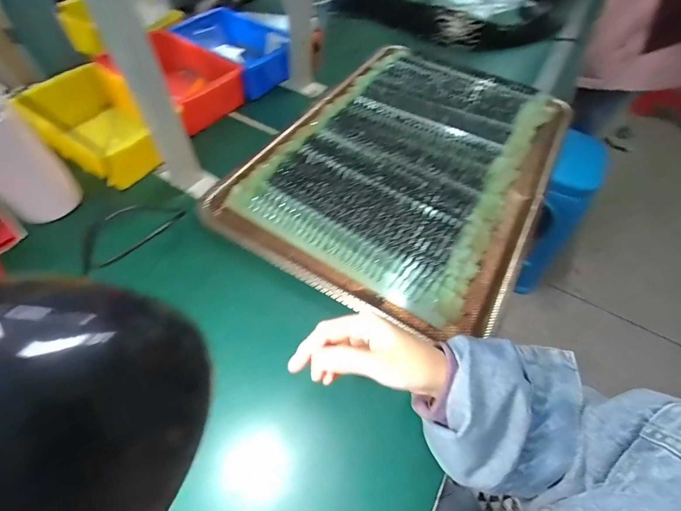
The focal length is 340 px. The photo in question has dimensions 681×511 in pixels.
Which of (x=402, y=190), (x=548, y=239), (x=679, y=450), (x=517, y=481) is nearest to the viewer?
(x=679, y=450)

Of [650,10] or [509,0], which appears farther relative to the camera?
[509,0]

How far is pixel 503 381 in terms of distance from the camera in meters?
0.267

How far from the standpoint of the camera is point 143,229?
0.418 metres

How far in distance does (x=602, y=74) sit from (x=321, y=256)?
1.043 m

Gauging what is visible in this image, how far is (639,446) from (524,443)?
0.078m

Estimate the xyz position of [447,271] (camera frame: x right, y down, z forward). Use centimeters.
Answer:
(12.2, 1.8, 39.2)

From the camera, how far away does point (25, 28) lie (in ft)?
1.657

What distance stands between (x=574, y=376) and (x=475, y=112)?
444 millimetres

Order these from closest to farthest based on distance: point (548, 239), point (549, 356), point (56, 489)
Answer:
point (56, 489) < point (549, 356) < point (548, 239)

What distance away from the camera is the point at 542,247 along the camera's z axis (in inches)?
46.46

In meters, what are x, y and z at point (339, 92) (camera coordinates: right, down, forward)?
(-0.002, -0.293, 0.618)

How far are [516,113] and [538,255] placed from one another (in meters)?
0.773

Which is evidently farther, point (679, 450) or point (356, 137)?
point (356, 137)

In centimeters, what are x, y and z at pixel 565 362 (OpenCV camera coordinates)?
(20.7, 9.8, 31.4)

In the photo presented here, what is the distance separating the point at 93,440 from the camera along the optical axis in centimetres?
11.3

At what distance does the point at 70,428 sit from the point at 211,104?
52.6cm

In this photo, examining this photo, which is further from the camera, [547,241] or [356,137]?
[547,241]

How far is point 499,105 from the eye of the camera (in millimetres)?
576

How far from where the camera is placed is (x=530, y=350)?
323mm

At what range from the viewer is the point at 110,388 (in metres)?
0.124

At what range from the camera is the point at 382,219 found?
43.0cm

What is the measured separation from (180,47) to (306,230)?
405 millimetres
